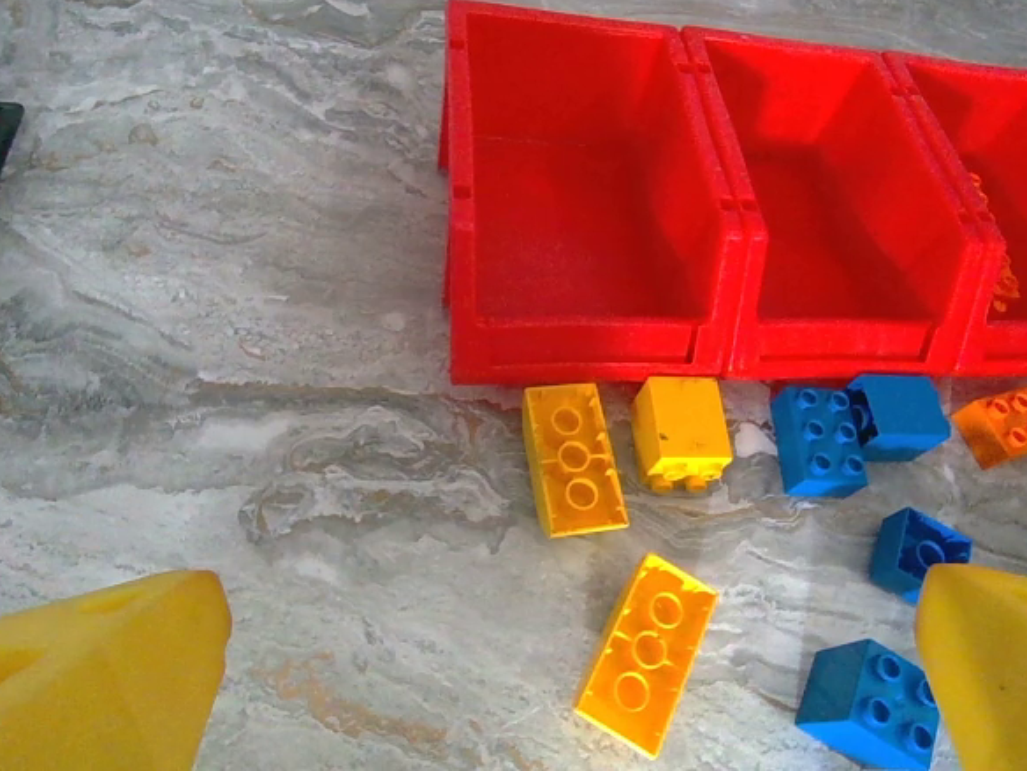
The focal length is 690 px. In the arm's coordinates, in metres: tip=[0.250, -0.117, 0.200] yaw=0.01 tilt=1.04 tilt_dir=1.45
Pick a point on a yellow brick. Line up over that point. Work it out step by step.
Yellow brick: pixel (646, 652)
Going straight down, the gripper lands at: (455, 727)
Error right in the image ≈ 0.066 m
Error up in the image ≈ 0.024 m
Image right, in the arm's axes = (cos(yaw), sin(yaw)) = (cos(0.01), sin(0.01)) = (1.000, 0.010)
Image up, in the arm's axes = (-sin(yaw), cos(yaw)) = (-0.010, 1.000)
Move = error right × image right + error up × image up = 0.066 × (1.000, 0.010) + 0.024 × (-0.010, 1.000) = (0.066, 0.025) m
New position = tip + move = (0.250, -0.117) + (0.066, 0.025) = (0.316, -0.092) m
Length of the move = √(0.066² + 0.025²) = 0.071 m
Lined up already (within 0.02 m)? 0.071 ≥ 0.02, so no
